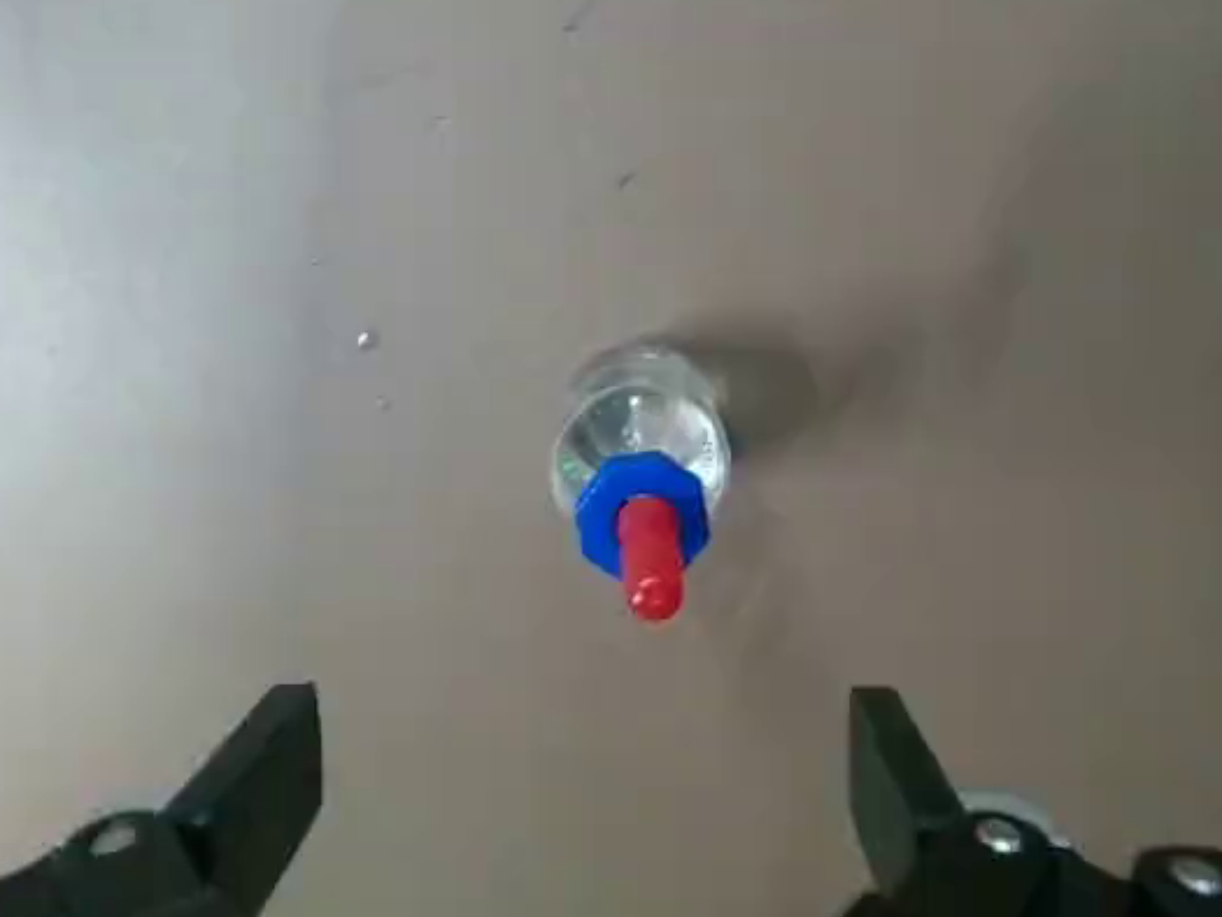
**gripper aperture needed for the red dropper bulb at <650, 541>? Use inches. Digits only.**
0.6

**Depth estimate for the red dropper bulb at <650, 541>, please. Use inches. Digits only.**
8.6

**how far is it the small bottle at <641, 464> to the red dropper bulb at <650, 541>
Use inches. Digits only.**
1.0

**So how far away from us is the small bottle at <641, 464> in this picture? Use inches. Digits only.**
9.3

